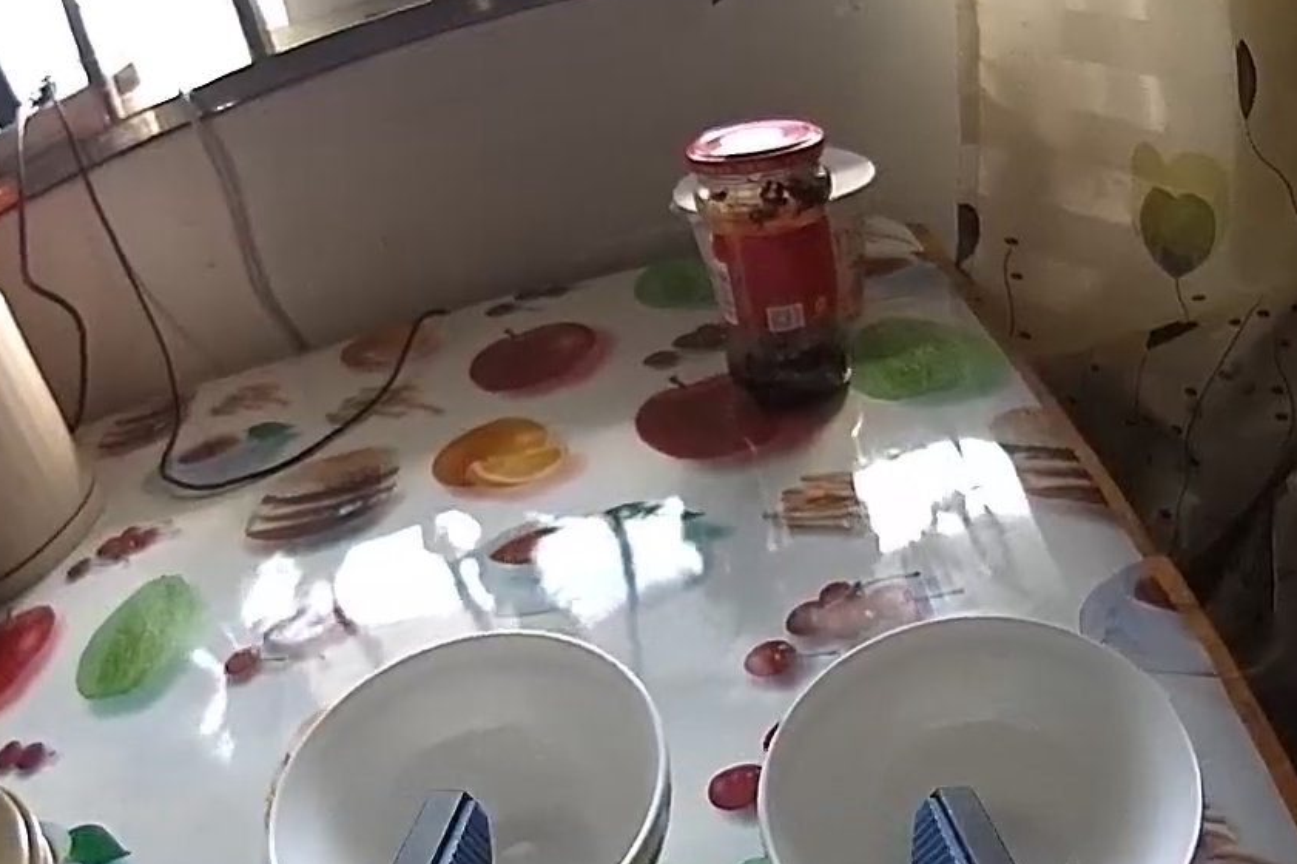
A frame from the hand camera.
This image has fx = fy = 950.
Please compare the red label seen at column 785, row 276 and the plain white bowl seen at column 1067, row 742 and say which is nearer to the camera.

The plain white bowl.

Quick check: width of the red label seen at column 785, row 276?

5.4 cm.

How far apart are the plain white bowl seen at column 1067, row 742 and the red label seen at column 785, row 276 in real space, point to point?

27.2 cm.

